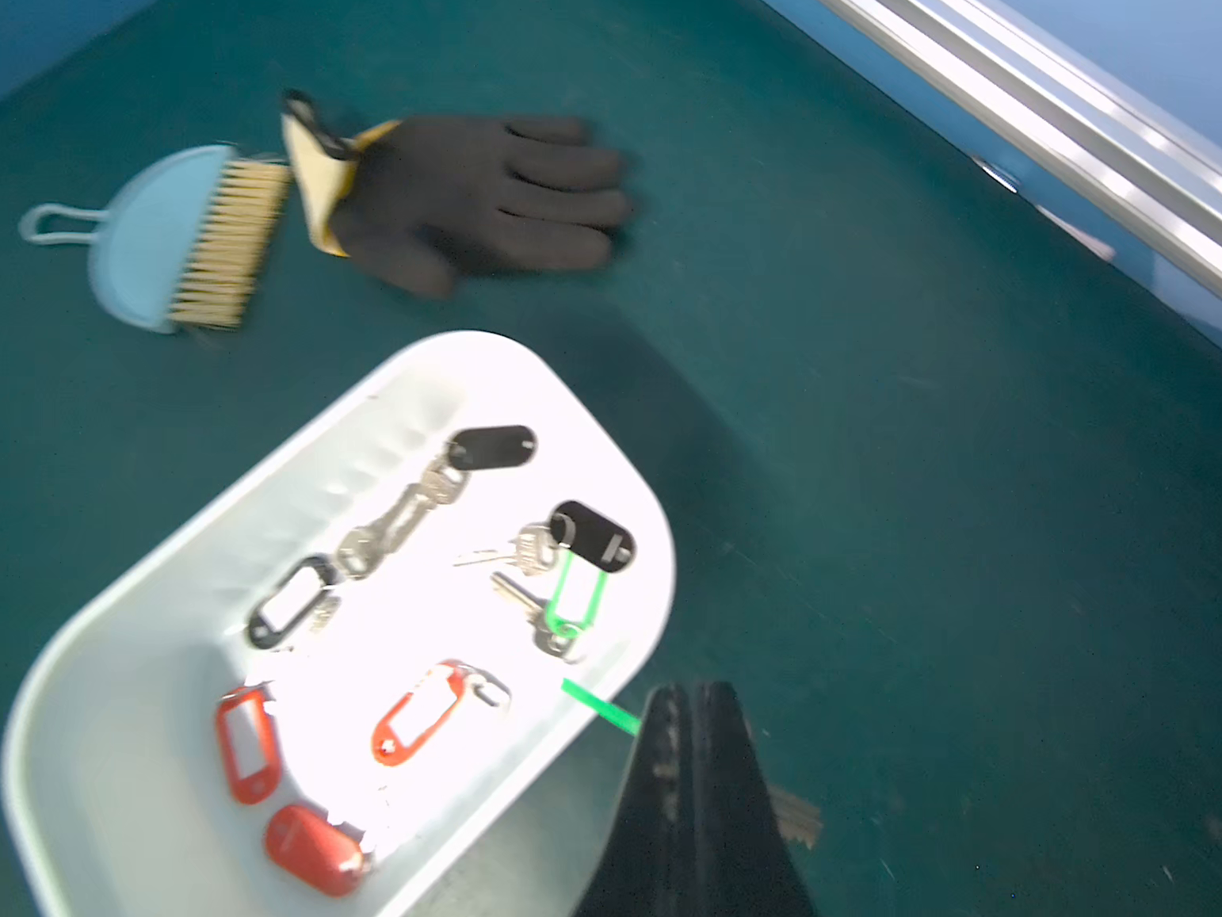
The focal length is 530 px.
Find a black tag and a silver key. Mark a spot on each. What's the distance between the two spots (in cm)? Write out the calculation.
Black tag: at (486, 448), depth ≈ 28.3 cm
Silver key: at (534, 550), depth ≈ 27.8 cm
Difference across the image ≈ 5.6 cm
Depth difference = 28.3 - 27.8 = 0.5 cm
Total distance = √(difference across the image² + depth difference²) = √(5.6² + 0.5²) = 5.6 cm
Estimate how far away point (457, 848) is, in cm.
19.9
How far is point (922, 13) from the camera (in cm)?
30.6
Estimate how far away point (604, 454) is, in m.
0.242
